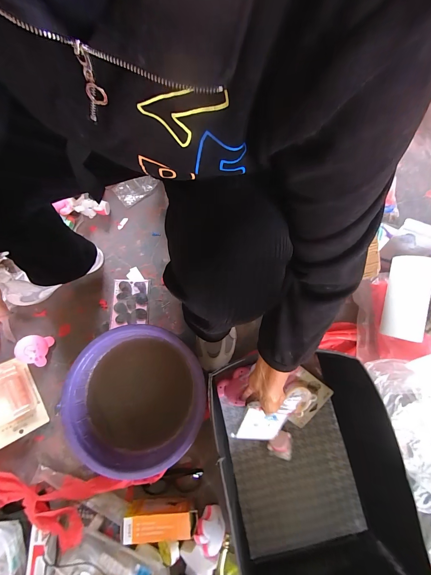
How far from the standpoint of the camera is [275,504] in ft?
1.871

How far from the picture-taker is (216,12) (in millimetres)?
115

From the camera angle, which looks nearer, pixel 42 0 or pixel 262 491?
pixel 42 0

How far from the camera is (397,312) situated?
0.522 metres

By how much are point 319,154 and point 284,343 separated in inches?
9.50

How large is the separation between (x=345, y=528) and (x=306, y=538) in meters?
0.088

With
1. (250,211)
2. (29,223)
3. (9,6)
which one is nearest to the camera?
(9,6)

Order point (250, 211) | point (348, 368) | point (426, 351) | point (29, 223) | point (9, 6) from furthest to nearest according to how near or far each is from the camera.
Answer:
point (426, 351) → point (348, 368) → point (29, 223) → point (250, 211) → point (9, 6)

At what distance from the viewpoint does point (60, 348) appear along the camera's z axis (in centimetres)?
63.9

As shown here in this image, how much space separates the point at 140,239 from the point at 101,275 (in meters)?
0.144

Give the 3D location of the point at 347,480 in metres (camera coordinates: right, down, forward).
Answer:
(0.306, 0.449, 0.575)

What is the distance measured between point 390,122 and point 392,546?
2.365 ft

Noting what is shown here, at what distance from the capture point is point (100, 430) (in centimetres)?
54.2

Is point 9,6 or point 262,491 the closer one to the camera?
point 9,6

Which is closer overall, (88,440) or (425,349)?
(88,440)

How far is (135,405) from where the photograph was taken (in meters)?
0.591

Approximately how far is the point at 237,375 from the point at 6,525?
1.869 feet

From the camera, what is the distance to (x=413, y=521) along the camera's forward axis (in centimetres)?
40.3

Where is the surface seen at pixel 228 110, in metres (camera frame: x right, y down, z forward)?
(0.009, -0.119, 0.167)

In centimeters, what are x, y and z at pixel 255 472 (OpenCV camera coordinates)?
(9.4, 43.2, 57.9)

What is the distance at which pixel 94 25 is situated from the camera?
13.7 cm

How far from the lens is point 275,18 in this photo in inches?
4.61

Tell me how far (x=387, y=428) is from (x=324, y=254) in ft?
1.277
